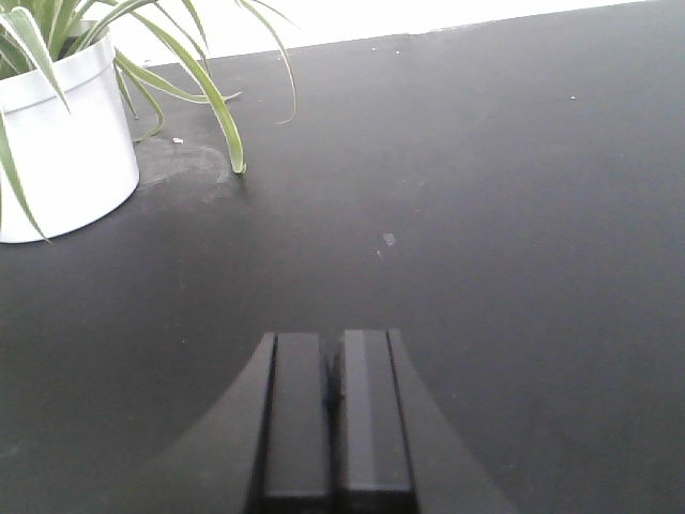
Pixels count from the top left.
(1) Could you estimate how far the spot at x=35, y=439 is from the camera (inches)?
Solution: About 10.7 in from the camera.
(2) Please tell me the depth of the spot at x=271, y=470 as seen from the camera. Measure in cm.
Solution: Close to 8.1 cm.
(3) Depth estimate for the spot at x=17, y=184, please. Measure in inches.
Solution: 13.6 in, roughly.
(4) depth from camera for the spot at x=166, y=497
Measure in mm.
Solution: Estimated at 66 mm.
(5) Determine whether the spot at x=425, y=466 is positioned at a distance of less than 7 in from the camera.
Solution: Yes.
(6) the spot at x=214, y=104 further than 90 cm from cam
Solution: No.
